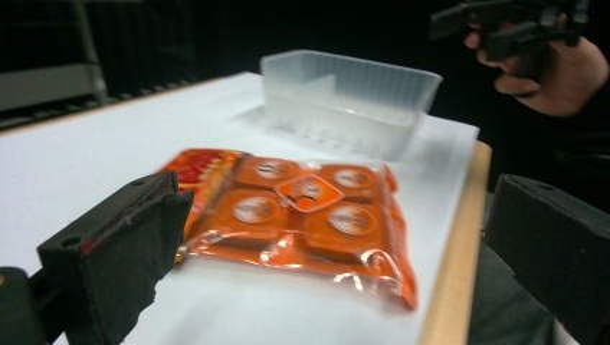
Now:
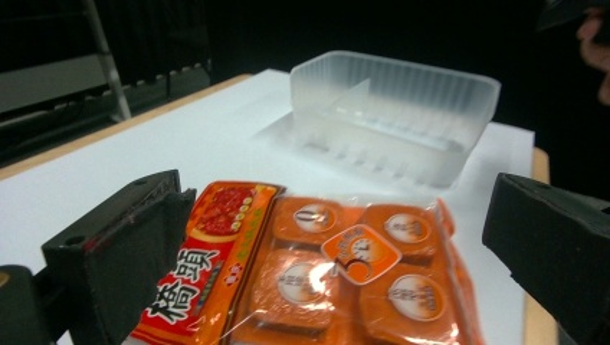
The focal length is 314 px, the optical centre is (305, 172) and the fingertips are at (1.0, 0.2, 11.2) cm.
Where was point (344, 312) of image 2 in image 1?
[289, 229]
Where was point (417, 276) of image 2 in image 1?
[355, 208]
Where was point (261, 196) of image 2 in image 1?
[228, 158]
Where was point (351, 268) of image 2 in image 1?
[300, 201]
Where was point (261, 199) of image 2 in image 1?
[228, 160]
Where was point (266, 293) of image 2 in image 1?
[224, 217]
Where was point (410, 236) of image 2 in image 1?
[354, 184]
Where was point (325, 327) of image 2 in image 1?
[272, 238]
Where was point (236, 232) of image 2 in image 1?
[204, 181]
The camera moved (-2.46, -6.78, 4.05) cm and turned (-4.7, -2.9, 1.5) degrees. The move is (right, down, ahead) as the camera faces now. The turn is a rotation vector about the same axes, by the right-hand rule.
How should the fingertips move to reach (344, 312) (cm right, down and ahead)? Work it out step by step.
Match in image 1: (289, 229)
Lens distortion: small
With the camera's turn undone = (289, 229) rotated by (4.7, 2.9, -1.5) degrees = (306, 203)
Disparity in y = 203 − 312 = -109 px
Pixels from centre = 203 − 172 = 31 px
Depth = (focal length × move down − pixels from centre × move ahead) / disparity = (314 × (-6.78) − 31 × 4.05) / (-109) = (-2128.92 − 125.55) / (-109) = -2254.47 / (-109) = 20.7 cm
Right of the camera = (x − centre x) × depth / focal length = (344 − 305) × 20.7 / 314 = 2.6 cm
Down from the camera = (y − centre y) × depth / focal length = (312 − 172) × 20.7 / 314 = 9.2 cm
From the fingertips = (right, down, depth) − fingertips = (2.6, 9.2, 20.7) − (1.0, 0.2, 11.2) = (1.6, 9.0, 9.5) cm
Would the fingertips close on that exact spot? no
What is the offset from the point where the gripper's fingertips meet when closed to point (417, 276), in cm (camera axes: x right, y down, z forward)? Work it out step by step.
Match in image 1: (355, 208)
Lens distortion: small
With the camera's turn undone = (355, 208) rotated by (4.7, 2.9, -1.5) degrees = (372, 181)
Disparity in y = 181 − 276 = -95 px
Pixels from centre = 181 − 172 = 9 px
Depth = (focal length × move down − pixels from centre × move ahead) / disparity = (314 × (-6.78) − 9 × 4.05) / (-95) = (-2128.92 − 36.45) / (-95) = -2165.37 / (-95) = 22.8 cm
Right of the camera ≈ 8.3 cm
Down from the camera ≈ 7.6 cm
From the fingertips = (right, down, depth) − fingertips = (8.3, 7.6, 22.8) − (1.0, 0.2, 11.2) = (7.3, 7.4, 11.6) cm
Would the fingertips close on that exact spot? no
